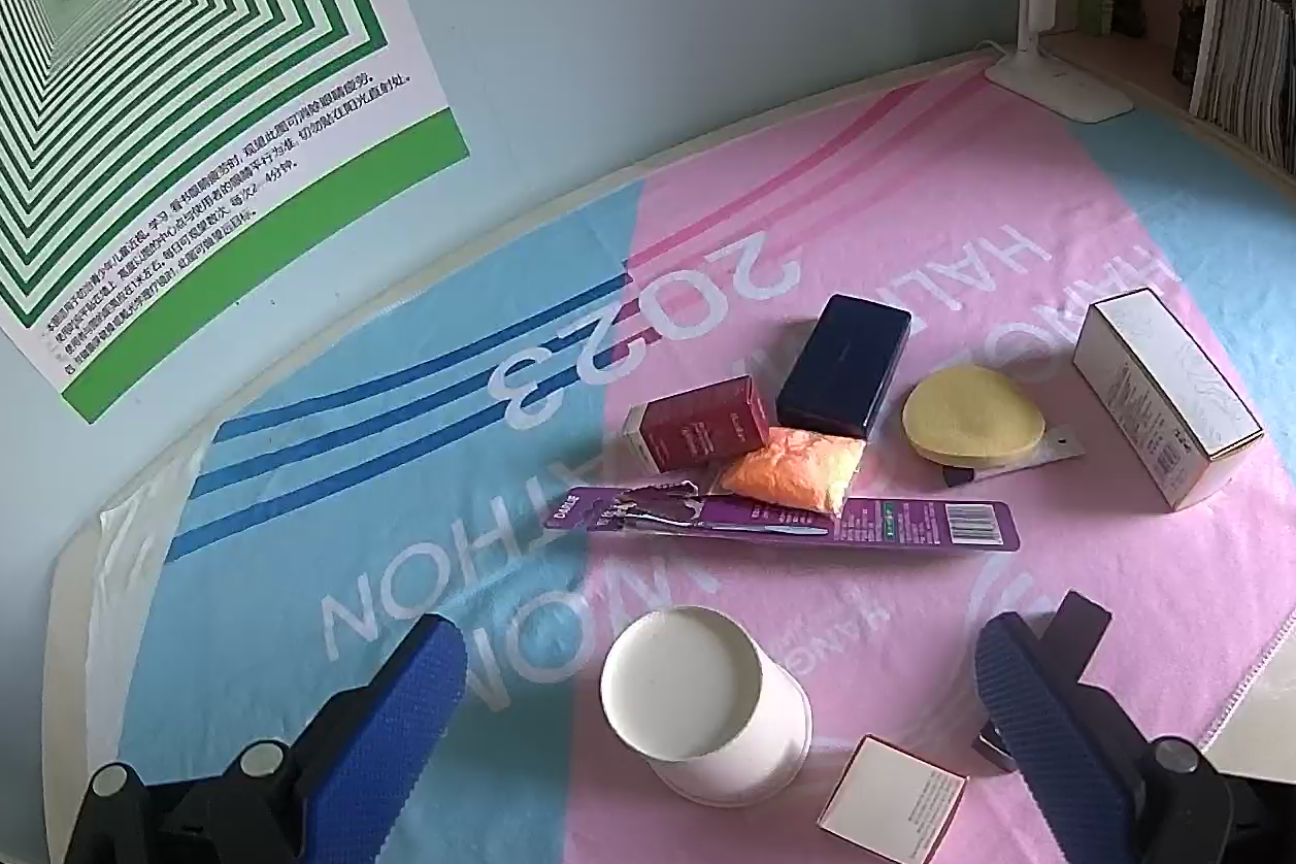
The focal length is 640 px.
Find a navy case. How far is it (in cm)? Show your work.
Location: (841, 376)
Opposite edges: (802, 351), (889, 385)
Apparent size = sqrt((889 - 802)**2 + (385 - 351)**2) = 93 px
True size ~ 5.1 cm
Depth = focal length * true size / apparent size = 640 * 5.1 / 93 = 35.1 cm
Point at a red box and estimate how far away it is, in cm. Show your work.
Location: (709, 423)
Opposite edges: (631, 446), (762, 409)
Apparent size = sqrt((762 - 631)**2 + (446 - 409)**2) = 136 px
True size ~ 6.8 cm
Depth = focal length * true size / apparent size = 640 * 6.8 / 136 = 32.0 cm
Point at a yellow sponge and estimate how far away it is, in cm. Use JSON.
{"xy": [962, 413], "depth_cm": 31.2}
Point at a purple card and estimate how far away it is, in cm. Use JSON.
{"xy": [904, 525], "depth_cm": 28.3}
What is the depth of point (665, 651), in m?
0.20
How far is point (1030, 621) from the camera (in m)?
0.26
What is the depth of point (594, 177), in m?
0.55
